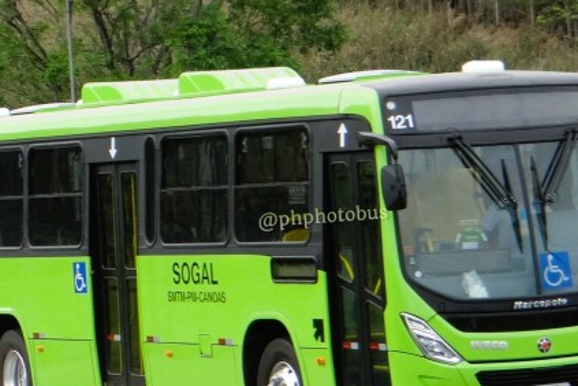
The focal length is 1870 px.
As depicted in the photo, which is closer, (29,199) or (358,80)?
(358,80)

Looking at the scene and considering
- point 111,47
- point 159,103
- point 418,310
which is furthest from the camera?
point 111,47

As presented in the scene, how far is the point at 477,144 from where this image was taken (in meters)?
13.9

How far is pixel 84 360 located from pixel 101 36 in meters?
32.7

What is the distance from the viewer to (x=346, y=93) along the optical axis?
1423 centimetres

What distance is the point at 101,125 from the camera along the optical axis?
17379 millimetres

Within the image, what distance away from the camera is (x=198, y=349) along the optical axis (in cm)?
1585

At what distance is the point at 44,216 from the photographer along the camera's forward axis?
1817 cm

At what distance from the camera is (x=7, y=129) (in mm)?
18878

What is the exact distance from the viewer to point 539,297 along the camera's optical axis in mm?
13574

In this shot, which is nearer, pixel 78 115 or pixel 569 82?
pixel 569 82

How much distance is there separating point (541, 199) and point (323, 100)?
1874 mm

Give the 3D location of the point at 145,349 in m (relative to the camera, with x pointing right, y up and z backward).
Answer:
(-1.28, -1.40, -16.65)

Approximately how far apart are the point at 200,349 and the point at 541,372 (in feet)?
11.4

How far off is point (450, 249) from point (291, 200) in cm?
165

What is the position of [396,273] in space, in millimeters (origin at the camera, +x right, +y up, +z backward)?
(784, -581, -13569)

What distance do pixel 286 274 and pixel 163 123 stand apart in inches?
94.8

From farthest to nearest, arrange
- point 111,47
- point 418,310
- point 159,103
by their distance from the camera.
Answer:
point 111,47, point 159,103, point 418,310

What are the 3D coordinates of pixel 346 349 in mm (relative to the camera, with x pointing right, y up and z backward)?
(435, -1185, -14131)

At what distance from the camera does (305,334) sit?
14448mm

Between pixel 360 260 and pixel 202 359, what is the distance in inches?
93.6

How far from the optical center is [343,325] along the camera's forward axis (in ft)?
46.5

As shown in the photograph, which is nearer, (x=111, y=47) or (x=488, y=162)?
(x=488, y=162)
